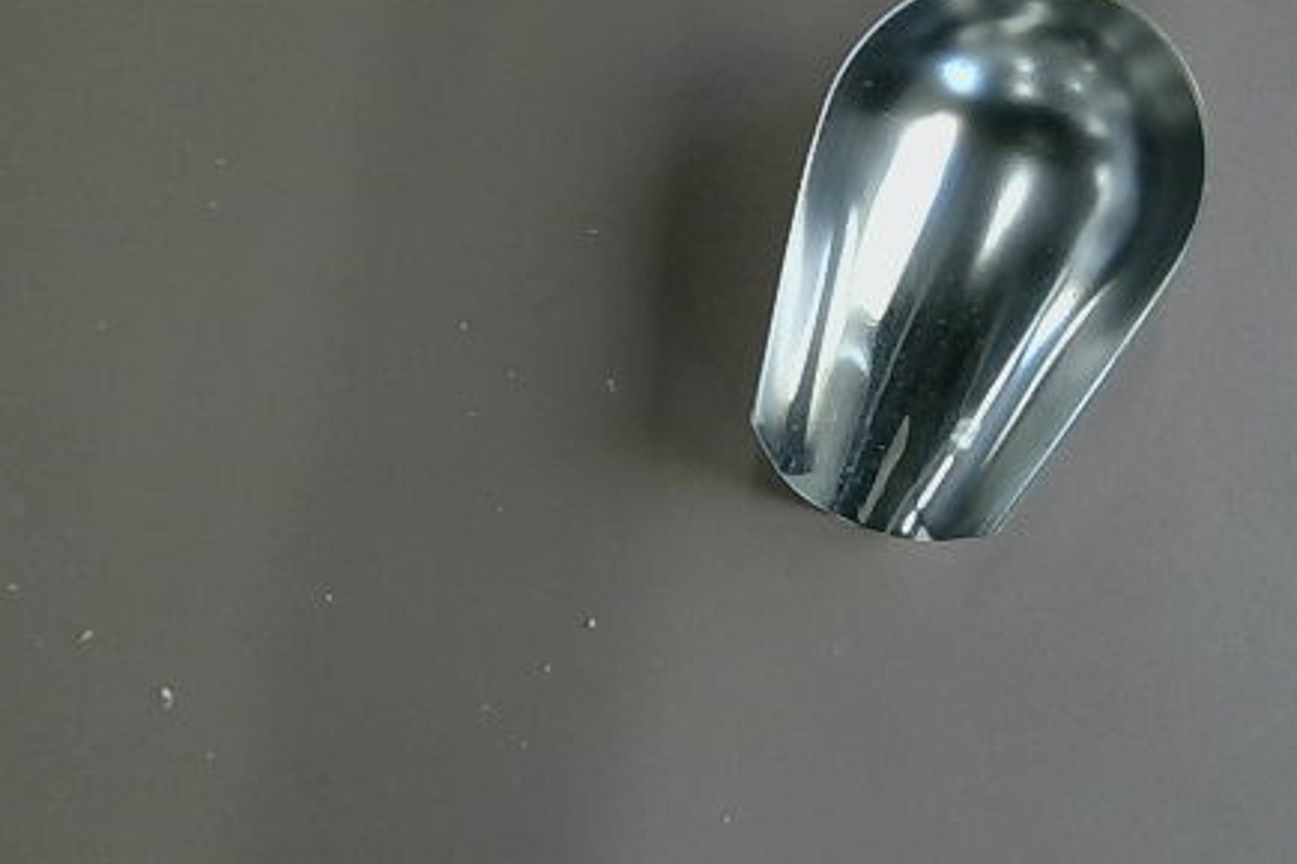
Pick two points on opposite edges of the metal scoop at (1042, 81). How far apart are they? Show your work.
Physical size ≈ 8.5 cm
Edges: (877, 27), (1203, 135)
Apparent size = √((1203 − 877)² + (135 − 27)²) = 343 px
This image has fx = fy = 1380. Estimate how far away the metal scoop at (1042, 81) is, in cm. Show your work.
Distance from the camera = focal length × physical size / apparent size = 1380 × 8.5 / 343 = 34.2 cm
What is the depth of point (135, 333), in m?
0.38
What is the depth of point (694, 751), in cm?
36.1
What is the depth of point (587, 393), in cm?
37.3
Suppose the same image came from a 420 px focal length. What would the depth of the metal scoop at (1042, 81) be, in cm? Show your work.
Distance from the camera = focal length × physical size / apparent size = 420 × 8.5 / 343 = 10.4 cm
